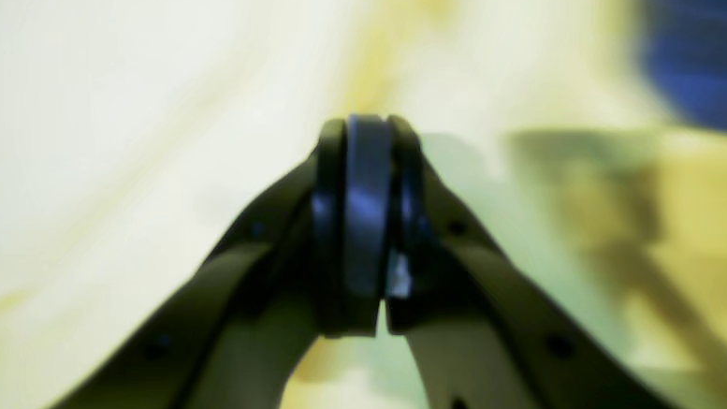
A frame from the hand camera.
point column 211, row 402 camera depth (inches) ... 2.5
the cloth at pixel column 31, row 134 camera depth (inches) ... 9.2
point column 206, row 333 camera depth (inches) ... 2.6
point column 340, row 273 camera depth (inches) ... 3.9
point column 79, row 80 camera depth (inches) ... 8.5
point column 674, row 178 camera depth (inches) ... 5.1
